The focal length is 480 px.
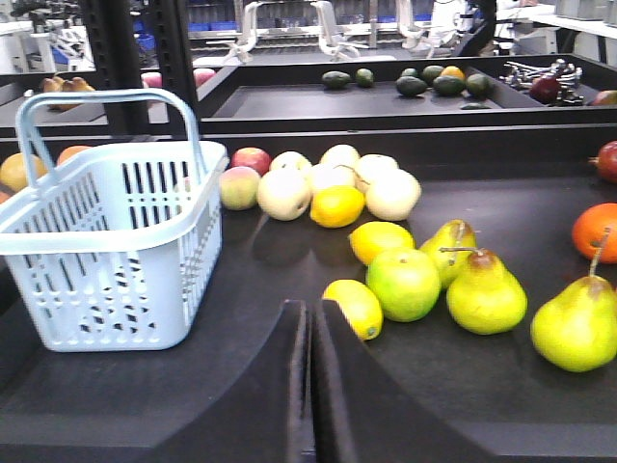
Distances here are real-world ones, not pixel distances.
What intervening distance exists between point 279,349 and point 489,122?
1054 millimetres

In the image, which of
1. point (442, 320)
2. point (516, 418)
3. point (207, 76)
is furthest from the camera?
point (207, 76)

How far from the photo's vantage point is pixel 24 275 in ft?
1.496

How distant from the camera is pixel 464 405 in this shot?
0.428 m

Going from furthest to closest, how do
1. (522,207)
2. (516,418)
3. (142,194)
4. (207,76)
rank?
(207,76) → (522,207) → (142,194) → (516,418)

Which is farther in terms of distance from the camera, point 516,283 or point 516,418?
point 516,283

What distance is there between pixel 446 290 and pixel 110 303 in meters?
0.375

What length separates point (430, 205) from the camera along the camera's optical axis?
31.58 inches

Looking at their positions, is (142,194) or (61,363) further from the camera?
(142,194)

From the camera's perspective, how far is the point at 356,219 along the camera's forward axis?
74.9 cm

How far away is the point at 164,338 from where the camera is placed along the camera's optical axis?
49.4 cm

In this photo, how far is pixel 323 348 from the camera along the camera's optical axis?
0.093 m

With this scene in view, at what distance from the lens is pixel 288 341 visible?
93 mm

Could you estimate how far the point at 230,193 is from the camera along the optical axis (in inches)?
31.30

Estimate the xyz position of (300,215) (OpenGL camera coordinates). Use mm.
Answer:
(-8, 2, -794)

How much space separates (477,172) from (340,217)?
0.359 metres

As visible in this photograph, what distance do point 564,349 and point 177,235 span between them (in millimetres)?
367

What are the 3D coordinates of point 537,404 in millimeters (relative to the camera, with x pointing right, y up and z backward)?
(206, -167, -426)

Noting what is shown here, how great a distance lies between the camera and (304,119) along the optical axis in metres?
1.059

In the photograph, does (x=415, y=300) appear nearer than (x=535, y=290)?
Yes

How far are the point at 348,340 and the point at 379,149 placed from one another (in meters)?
0.898

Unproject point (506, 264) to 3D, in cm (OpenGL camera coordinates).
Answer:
(26.6, -6.4, -63.2)

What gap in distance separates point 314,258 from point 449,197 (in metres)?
0.302
